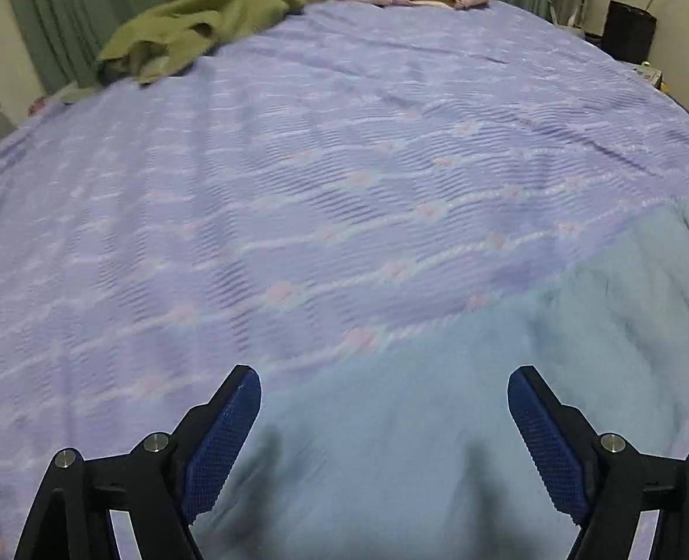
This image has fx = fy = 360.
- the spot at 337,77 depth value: 47.1cm
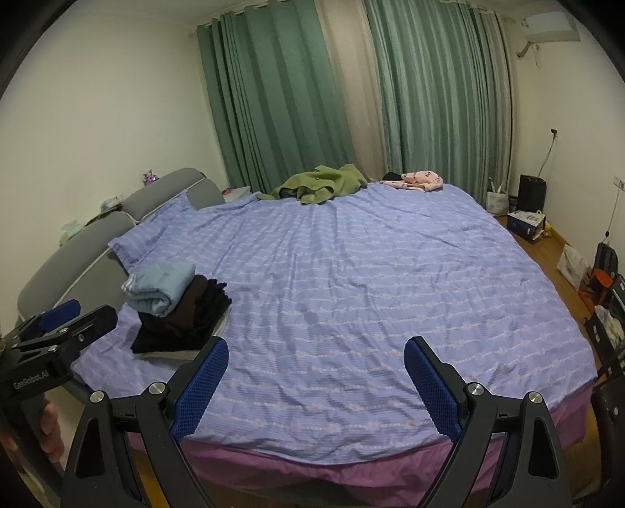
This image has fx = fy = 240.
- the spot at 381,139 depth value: 211.0cm
